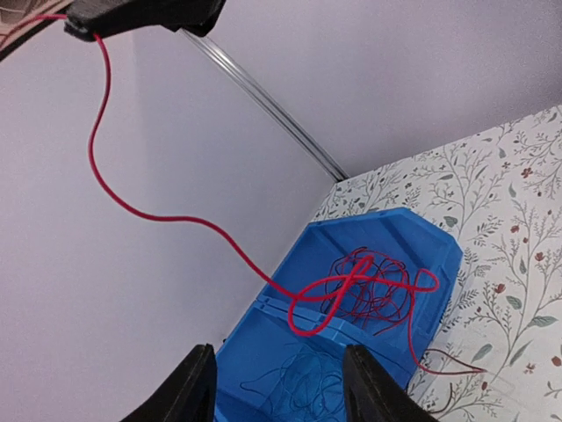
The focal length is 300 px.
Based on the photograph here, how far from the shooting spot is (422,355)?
273mm

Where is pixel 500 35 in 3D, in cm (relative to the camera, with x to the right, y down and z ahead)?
(37.2, -28.6, 34.8)

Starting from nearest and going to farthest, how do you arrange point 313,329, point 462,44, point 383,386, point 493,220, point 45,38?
point 383,386, point 313,329, point 493,220, point 462,44, point 45,38

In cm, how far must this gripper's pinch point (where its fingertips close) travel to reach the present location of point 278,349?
36.6

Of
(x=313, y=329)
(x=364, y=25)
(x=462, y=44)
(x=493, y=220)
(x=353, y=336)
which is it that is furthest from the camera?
(x=364, y=25)

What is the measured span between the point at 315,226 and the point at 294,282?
92 mm

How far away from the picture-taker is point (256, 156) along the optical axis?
0.80m

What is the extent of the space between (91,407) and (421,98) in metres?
1.01

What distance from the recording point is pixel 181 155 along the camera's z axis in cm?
70.6

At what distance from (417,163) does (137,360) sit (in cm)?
75.4

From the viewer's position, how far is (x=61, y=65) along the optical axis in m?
0.58

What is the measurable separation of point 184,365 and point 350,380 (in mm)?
50

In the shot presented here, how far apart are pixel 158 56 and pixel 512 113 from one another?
0.86m

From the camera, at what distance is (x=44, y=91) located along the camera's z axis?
0.56 meters

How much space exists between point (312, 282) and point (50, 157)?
638 millimetres

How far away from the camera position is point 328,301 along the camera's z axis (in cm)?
46.5

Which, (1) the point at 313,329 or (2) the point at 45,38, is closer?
(1) the point at 313,329

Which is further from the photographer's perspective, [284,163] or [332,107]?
[284,163]

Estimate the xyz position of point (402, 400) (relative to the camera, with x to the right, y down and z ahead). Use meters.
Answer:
(0.030, 0.047, 0.058)

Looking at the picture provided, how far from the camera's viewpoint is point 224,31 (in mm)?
706

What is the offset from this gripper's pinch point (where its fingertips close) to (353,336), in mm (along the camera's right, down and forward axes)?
(68, 65, 155)

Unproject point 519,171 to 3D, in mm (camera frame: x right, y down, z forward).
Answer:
(337, -49, 324)

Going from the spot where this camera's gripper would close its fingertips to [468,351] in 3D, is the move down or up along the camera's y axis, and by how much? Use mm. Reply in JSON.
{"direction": "down", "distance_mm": 91}

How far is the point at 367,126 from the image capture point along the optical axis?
702 millimetres

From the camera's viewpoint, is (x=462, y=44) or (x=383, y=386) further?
(x=462, y=44)

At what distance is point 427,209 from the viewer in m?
0.45

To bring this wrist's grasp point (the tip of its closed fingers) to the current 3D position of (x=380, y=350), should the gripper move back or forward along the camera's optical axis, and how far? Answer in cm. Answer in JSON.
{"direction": "forward", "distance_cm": 14.7}
